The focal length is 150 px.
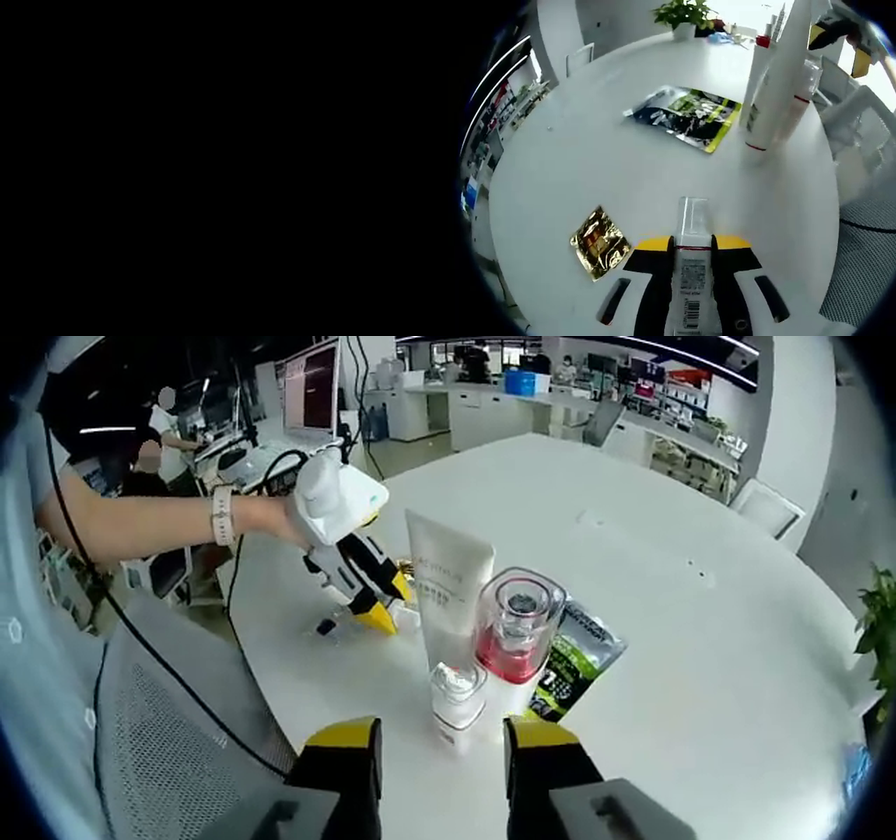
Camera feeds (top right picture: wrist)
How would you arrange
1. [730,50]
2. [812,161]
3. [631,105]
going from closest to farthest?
[812,161] < [631,105] < [730,50]

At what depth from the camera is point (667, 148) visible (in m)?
0.177

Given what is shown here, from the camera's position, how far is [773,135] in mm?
114

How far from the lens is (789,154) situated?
0.165 meters

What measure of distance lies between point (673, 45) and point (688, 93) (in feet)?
1.885

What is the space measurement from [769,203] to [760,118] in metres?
0.087

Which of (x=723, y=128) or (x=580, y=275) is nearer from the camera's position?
(x=580, y=275)

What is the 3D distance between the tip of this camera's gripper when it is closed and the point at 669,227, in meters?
0.015

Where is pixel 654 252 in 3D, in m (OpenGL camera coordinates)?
(-0.020, -0.049, -0.080)

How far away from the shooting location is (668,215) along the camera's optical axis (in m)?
0.136

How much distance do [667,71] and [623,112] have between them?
0.181 meters

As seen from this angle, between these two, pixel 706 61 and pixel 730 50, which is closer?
pixel 706 61

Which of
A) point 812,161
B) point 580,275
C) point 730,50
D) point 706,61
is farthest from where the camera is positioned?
point 730,50

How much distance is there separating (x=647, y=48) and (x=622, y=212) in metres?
0.784

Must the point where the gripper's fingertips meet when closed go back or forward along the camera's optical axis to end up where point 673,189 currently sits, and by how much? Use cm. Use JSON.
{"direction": "forward", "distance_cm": 2.5}

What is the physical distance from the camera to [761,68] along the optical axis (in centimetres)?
8.8

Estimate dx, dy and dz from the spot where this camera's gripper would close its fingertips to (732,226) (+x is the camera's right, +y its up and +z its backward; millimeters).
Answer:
(45, 0, -3)

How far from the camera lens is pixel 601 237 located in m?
0.124

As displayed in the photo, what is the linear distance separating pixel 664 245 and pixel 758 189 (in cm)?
11.0

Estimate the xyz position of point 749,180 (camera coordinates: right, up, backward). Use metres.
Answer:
(0.068, -0.009, -0.150)

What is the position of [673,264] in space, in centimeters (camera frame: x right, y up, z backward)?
(-0.9, -6.4, -8.8)

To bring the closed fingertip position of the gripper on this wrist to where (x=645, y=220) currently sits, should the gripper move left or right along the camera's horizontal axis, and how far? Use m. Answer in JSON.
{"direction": "left", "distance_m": 0.038}

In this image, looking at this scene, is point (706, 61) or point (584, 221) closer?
point (584, 221)

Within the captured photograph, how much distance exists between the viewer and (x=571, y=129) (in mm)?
221

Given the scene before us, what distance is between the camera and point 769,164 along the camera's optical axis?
0.521 feet

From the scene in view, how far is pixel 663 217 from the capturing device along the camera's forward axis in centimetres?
13.5

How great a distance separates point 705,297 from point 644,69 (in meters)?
0.487
